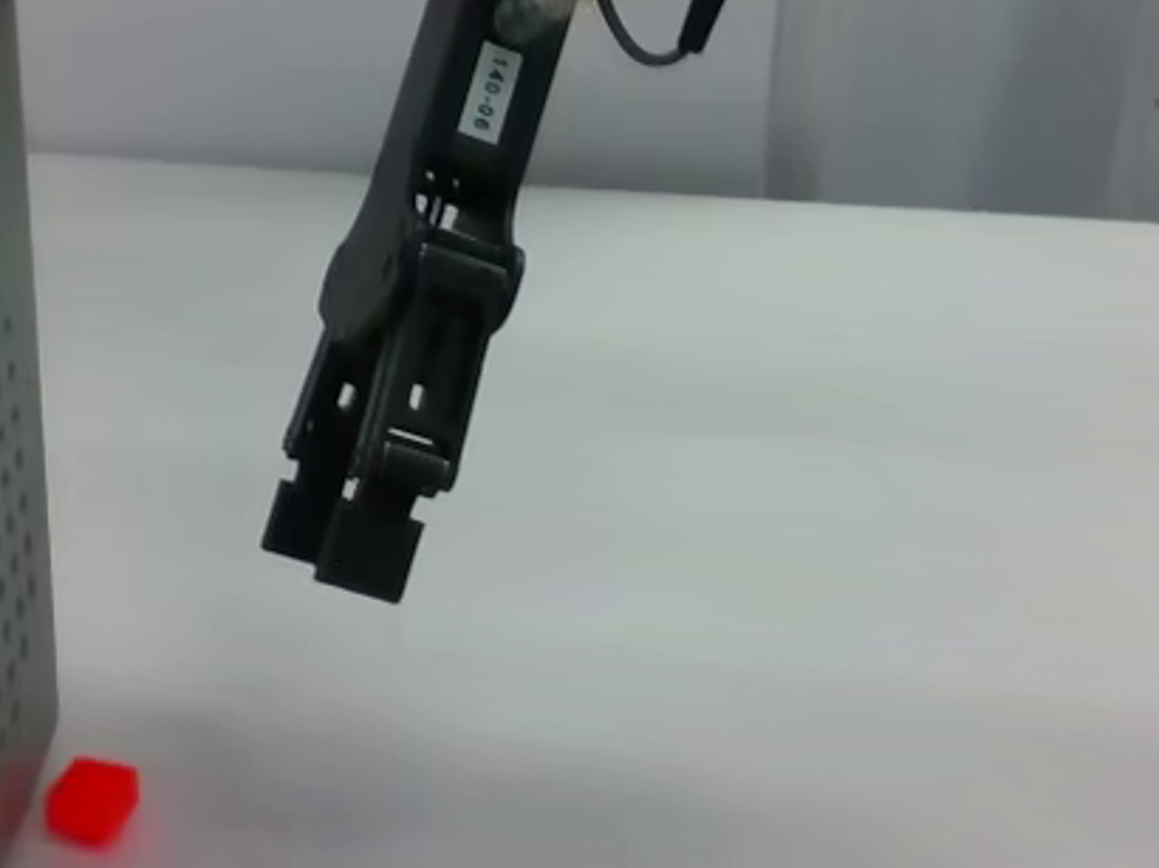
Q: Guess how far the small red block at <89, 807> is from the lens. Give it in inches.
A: I'd say 15.2 inches.
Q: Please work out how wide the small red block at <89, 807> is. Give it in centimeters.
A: That'd be about 1.8 centimeters.
